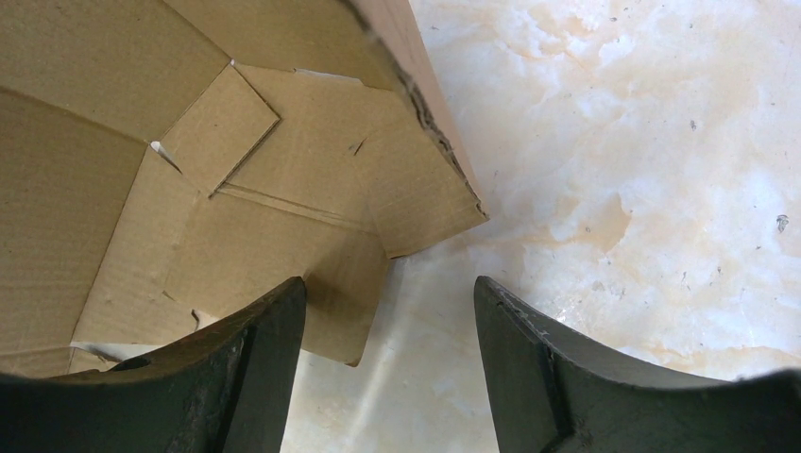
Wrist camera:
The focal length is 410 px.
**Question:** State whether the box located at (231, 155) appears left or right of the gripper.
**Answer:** Left!

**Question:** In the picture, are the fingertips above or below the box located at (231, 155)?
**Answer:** Below

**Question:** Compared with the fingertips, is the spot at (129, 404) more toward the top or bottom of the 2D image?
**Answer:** Bottom

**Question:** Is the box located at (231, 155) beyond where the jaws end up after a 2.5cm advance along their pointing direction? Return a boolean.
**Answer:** True

